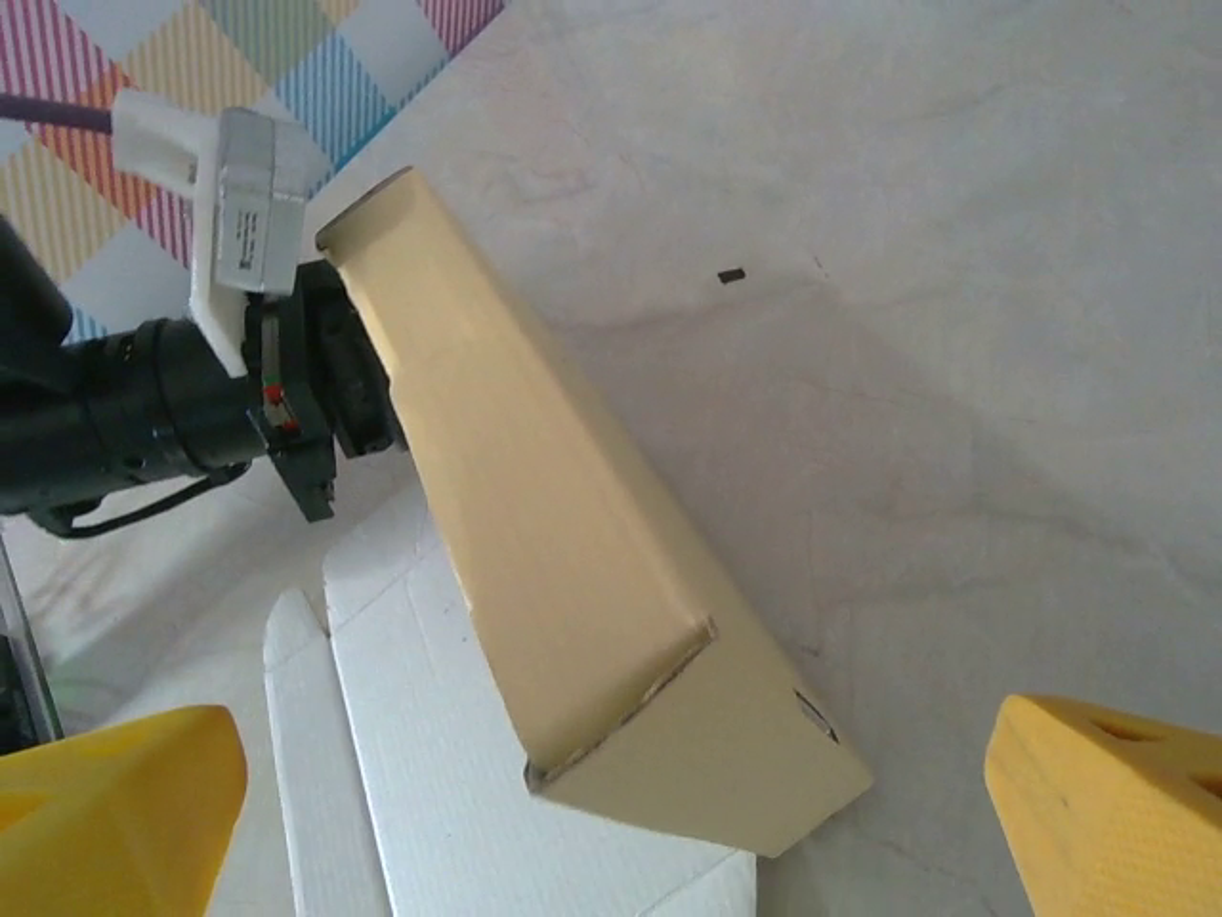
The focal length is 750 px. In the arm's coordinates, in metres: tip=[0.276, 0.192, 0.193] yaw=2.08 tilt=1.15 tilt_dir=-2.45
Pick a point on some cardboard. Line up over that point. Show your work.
Cardboard: pixel (663, 717)
Spot straight below the gripper: (847, 912)
Offset right in the picture ≈ -0.005 m
Offset up in the picture ≈ 0.015 m
Picture right, in the arm's axes = (cos(yaw), sin(yaw)) = (cos(2.08), sin(2.08)) = (-0.487, 0.873)
Picture up, in the arm's axes = (-sin(yaw), cos(yaw)) = (-0.873, -0.487)
Move = offset right × picture right + offset up × picture up = -0.005 × (-0.487, 0.873) + 0.015 × (-0.873, -0.487) = (-0.011, -0.012) m
Target = tip + move = (0.276, 0.192) + (-0.011, -0.012) = (0.265, 0.180) m
Distance to move = √((-0.011)² + (-0.012)²) = 0.016 m
Lined up to begin with (within 0.02 m)? 0.016 < 0.02, so yes
